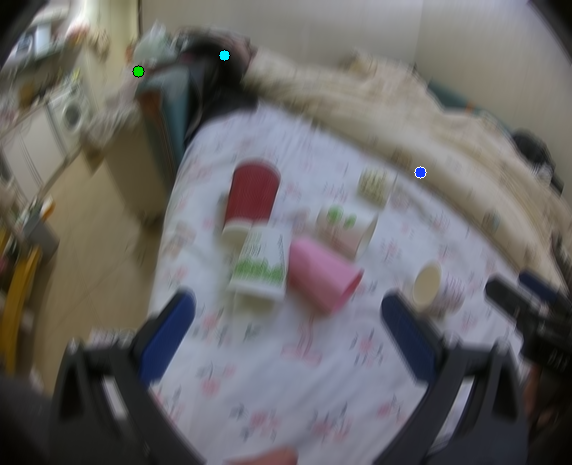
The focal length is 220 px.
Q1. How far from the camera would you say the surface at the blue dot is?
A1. roughly 46.6 cm

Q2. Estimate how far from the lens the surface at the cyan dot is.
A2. roughly 76.6 cm

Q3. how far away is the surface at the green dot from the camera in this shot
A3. roughly 52.0 cm

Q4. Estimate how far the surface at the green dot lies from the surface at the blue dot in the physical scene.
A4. roughly 99.9 cm

